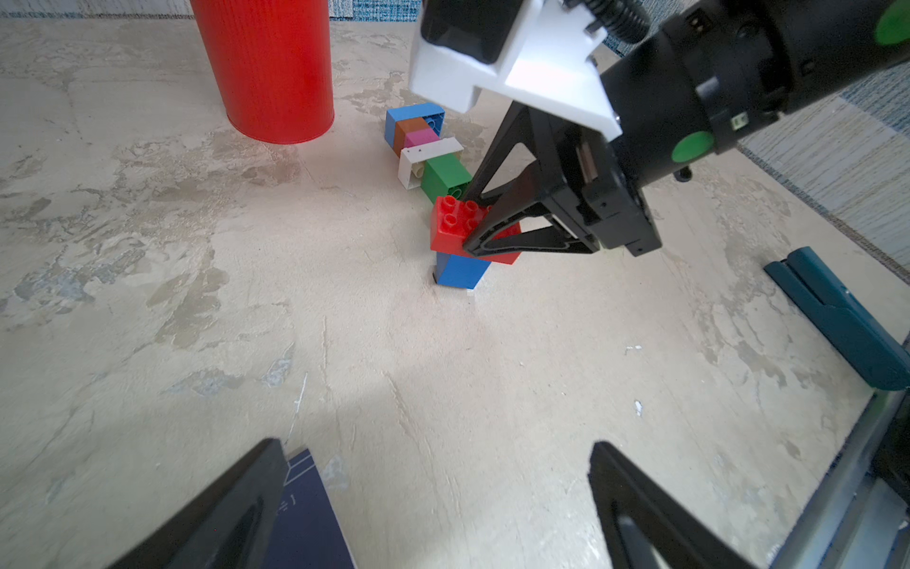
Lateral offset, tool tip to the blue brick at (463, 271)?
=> 1.6 cm right
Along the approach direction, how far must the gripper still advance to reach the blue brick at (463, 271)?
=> 16.1 cm
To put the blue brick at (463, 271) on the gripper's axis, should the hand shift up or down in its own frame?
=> down
